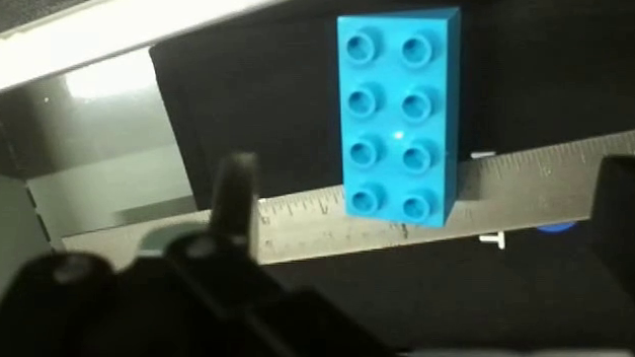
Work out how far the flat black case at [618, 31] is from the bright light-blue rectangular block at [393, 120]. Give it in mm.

Roughly 78mm

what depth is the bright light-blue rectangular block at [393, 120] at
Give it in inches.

Roughly 8.9in

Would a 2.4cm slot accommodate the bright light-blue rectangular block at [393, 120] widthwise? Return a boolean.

False

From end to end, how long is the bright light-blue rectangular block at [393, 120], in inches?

Roughly 2.6in

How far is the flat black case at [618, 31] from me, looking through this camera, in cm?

Roughly 23.5cm

